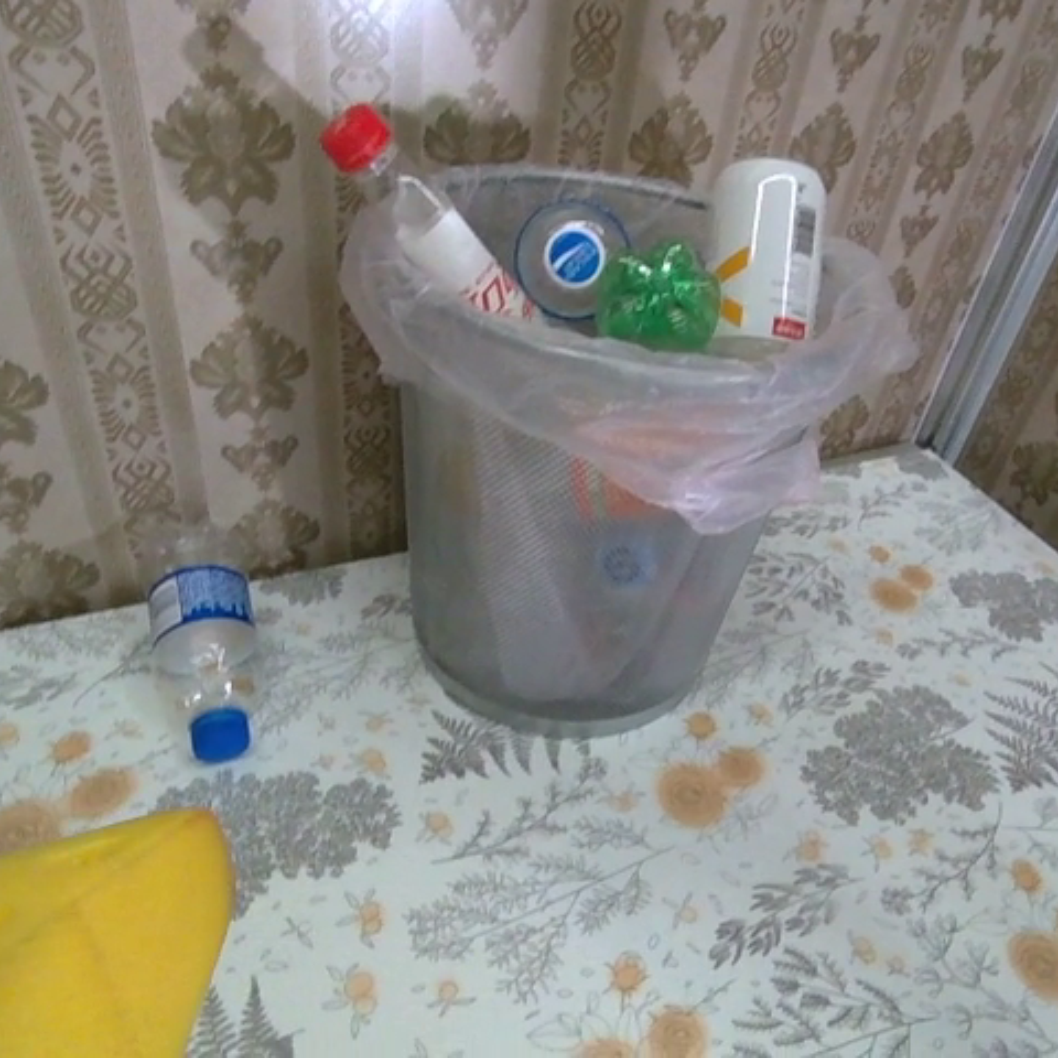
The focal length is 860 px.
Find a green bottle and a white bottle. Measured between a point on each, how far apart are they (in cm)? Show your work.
Green bottle: at (660, 298), depth ≈ 40.7 cm
White bottle: at (770, 243), depth ≈ 46.6 cm
Offset across the image ≈ 7.7 cm
Depth offset = 46.6 - 40.7 = 5.9 cm
Total distance = sqrt(offset across the image^2 + depth offset^2) = sqrt(7.7^2 + 5.9^2) = 9.7 cm
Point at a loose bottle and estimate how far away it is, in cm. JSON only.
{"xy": [203, 649], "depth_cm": 49.2}
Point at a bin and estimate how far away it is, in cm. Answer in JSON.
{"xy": [523, 596], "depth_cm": 47.1}
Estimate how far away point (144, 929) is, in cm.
8.1
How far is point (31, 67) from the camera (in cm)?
38.8
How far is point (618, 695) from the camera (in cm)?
54.0
